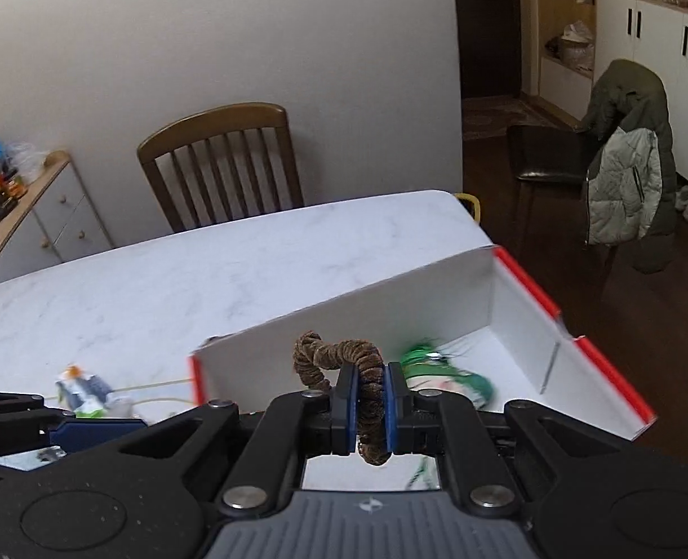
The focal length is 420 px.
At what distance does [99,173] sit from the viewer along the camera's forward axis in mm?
1205

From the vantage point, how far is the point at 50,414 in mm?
170

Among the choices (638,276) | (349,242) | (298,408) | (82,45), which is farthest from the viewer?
(638,276)

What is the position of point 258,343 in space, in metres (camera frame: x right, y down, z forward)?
(-0.070, 0.052, 0.338)

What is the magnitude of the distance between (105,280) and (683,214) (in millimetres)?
2238

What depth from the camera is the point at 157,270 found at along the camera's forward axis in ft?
1.972

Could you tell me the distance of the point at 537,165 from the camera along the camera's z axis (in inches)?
49.19

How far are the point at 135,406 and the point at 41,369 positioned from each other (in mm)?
209

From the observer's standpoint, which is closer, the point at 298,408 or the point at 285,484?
the point at 285,484

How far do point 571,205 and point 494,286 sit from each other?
1.702 meters

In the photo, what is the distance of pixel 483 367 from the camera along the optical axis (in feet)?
1.274

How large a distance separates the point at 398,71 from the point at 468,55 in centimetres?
182.0

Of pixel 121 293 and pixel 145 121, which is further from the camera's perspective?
pixel 145 121

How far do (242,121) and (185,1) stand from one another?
0.410 meters

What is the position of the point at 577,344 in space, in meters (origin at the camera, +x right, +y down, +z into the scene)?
(0.171, 0.049, 0.273)

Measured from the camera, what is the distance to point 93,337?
0.514 metres

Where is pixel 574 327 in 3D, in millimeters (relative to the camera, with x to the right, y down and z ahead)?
(781, 168, 1276)

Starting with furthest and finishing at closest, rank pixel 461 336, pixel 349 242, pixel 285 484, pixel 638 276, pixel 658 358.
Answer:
1. pixel 638 276
2. pixel 658 358
3. pixel 349 242
4. pixel 461 336
5. pixel 285 484

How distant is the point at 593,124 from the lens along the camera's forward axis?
4.228ft

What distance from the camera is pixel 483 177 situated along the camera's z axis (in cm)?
207.7

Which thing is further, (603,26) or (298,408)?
(603,26)

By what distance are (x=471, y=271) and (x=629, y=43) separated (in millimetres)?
2155

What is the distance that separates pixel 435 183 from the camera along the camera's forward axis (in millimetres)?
1446
